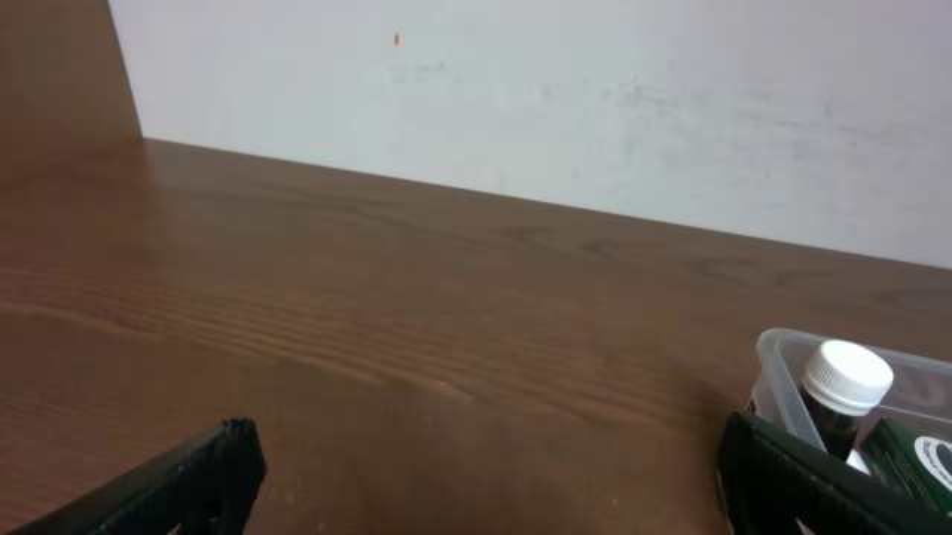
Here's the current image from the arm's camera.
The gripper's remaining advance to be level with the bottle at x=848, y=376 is 9 centimetres.
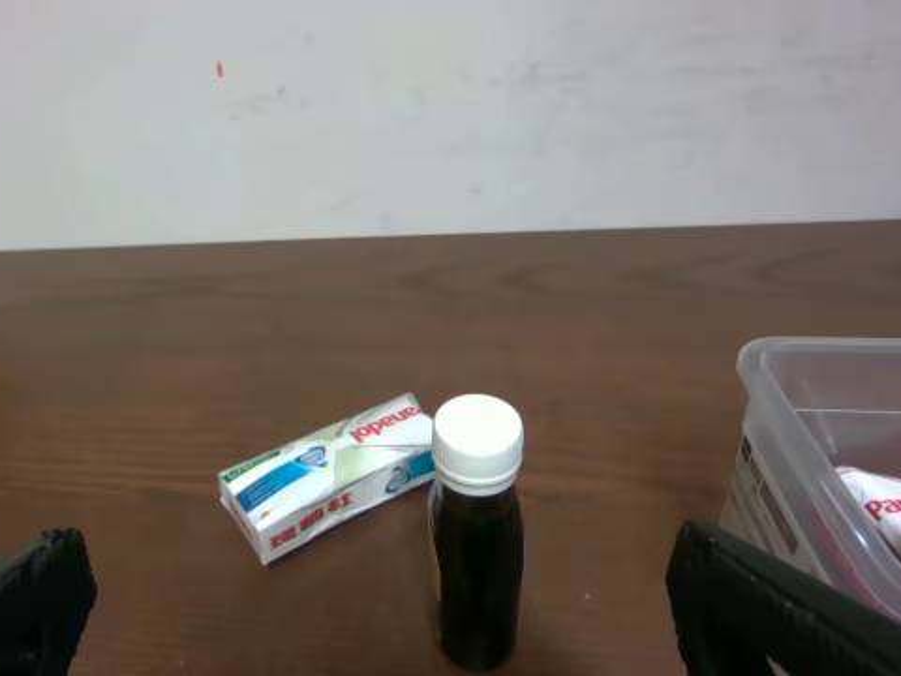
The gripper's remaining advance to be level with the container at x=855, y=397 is 14 centimetres.
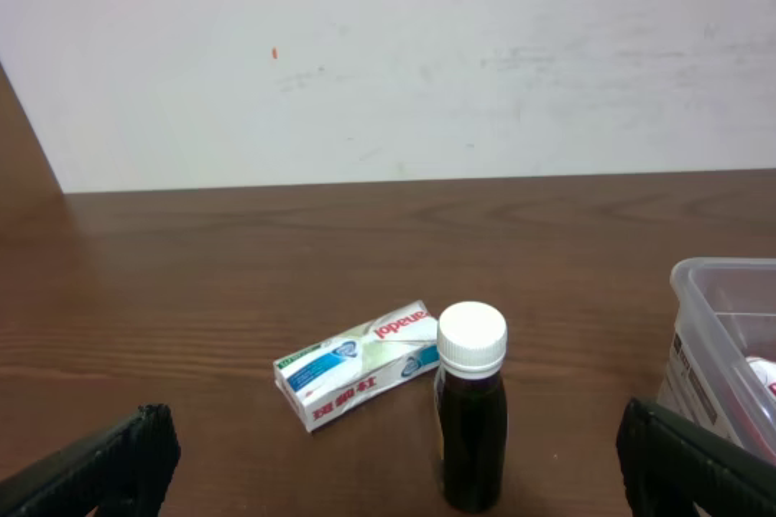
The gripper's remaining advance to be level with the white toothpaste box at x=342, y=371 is 16 centimetres.
